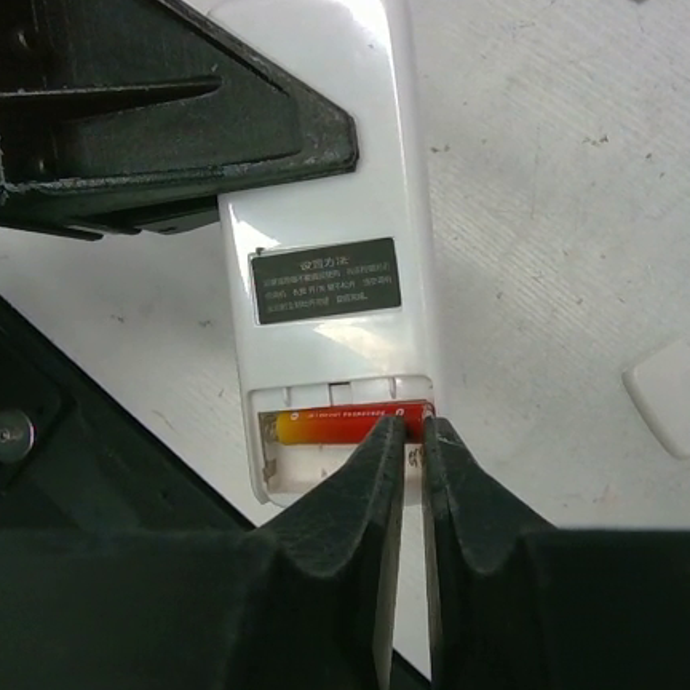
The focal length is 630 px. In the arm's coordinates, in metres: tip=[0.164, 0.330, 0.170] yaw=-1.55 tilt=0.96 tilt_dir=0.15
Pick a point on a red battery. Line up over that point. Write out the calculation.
Red battery: at (336, 424)
Going straight down, the gripper lands at: (476, 415)
Gap right in the picture ≈ -0.020 m
Gap up in the picture ≈ 0.001 m
Picture right, in the arm's axes = (cos(yaw), sin(yaw)) = (cos(-1.55), sin(-1.55)) = (0.021, -1.000)
Picture up, in the arm's axes = (-sin(yaw), cos(yaw)) = (1.000, 0.021)
Move = gap right × picture right + gap up × picture up = -0.020 × (0.021, -1.000) + 0.001 × (1.000, 0.021) = (0.001, 0.020) m
Target = tip + move = (0.164, 0.330) + (0.001, 0.020) = (0.165, 0.350) m
Distance to move = √(0.001² + 0.020²) = 0.02002 m
Already lined up (within 0.02 m)? 0.02002 ≥ 0.02, so no
